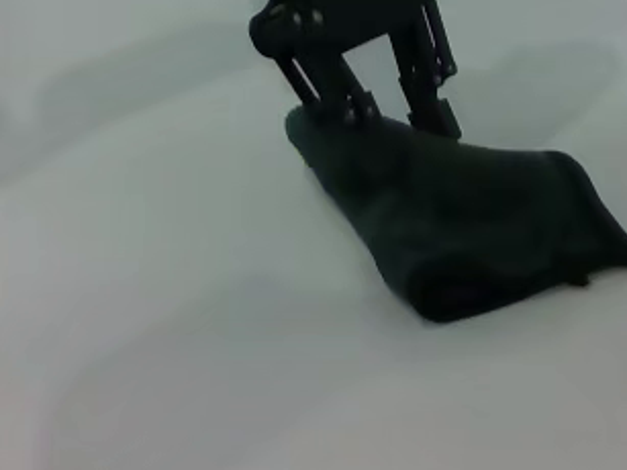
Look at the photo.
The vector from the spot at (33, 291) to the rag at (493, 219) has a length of 7 inches.
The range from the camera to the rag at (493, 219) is 18 inches.
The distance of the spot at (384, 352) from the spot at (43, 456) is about 5 inches.
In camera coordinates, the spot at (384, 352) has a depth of 17 inches.
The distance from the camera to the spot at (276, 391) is 17 inches.
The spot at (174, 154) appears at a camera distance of 22 inches.
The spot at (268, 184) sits 21 inches from the camera.
